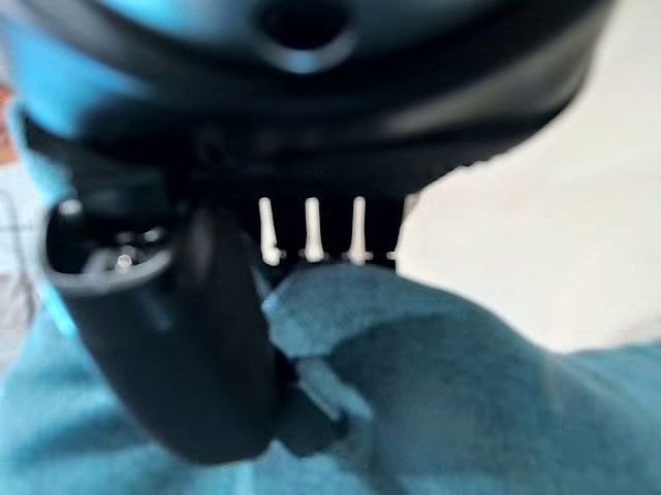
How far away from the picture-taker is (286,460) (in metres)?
0.077

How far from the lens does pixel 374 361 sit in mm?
86

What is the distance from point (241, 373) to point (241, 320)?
0.010 meters

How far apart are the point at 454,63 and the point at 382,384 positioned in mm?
74

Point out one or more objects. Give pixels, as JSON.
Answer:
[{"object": "cloth", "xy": [434, 392]}]

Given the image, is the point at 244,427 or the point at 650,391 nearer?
the point at 244,427

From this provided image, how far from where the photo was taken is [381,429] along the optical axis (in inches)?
3.12

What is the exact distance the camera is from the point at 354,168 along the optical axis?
67 millimetres

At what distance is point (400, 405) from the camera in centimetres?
8.2

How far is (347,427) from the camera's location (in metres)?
0.078

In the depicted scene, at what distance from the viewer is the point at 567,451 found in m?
0.084

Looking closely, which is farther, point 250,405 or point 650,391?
point 650,391

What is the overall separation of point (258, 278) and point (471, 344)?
0.069 metres

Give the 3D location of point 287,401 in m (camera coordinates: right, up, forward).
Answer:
(-0.010, -0.033, 0.073)

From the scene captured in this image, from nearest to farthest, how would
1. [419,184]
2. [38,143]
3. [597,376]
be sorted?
[38,143], [419,184], [597,376]

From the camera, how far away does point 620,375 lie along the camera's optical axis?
115mm

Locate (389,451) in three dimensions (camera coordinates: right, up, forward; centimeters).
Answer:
(1.5, -4.8, 7.8)

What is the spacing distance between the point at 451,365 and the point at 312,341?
0.131 ft
